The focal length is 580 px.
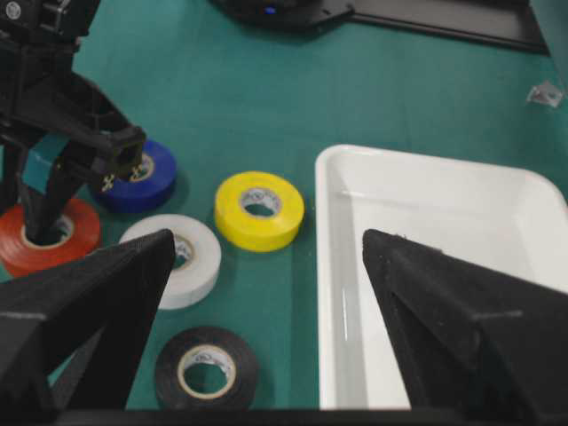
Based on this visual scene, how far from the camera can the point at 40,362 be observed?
85mm

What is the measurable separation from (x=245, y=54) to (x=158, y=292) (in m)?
0.534

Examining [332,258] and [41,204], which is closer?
[41,204]

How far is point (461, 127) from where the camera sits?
2.017ft

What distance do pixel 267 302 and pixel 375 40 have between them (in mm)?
420

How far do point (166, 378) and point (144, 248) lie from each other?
244 millimetres

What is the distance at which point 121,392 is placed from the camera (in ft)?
0.393

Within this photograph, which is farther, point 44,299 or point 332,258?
point 332,258

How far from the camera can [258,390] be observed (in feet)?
1.235

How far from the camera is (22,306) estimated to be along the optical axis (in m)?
0.092

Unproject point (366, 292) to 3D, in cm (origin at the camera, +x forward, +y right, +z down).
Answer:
(44.5, 6.5, 5.6)

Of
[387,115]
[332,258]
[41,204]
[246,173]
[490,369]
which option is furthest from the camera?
[387,115]

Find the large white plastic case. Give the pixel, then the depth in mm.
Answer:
(479, 222), 519 mm

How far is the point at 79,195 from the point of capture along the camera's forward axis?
464 mm

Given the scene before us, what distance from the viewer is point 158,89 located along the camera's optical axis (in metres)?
0.571

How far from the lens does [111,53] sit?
1.960 feet

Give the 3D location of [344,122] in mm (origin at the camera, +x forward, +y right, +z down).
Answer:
(586, 64, -99)
